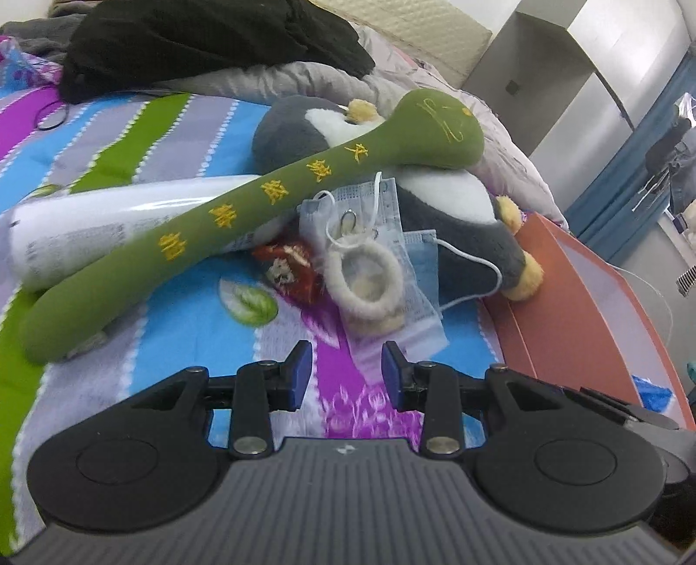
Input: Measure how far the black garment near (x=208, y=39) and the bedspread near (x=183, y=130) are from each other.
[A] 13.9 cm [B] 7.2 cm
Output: [A] 13.9 cm
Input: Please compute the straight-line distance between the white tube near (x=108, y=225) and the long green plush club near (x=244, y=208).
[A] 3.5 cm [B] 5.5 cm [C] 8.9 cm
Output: [C] 8.9 cm
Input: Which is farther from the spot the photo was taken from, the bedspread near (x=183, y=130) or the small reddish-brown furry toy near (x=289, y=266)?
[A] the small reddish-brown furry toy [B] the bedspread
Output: [B] the bedspread
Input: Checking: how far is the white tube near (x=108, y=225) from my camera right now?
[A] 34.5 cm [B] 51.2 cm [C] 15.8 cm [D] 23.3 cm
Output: [C] 15.8 cm
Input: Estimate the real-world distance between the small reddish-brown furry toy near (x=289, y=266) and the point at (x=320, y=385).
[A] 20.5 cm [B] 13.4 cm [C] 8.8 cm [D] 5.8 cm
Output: [C] 8.8 cm
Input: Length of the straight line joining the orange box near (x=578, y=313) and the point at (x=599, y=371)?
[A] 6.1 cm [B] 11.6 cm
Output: [A] 6.1 cm
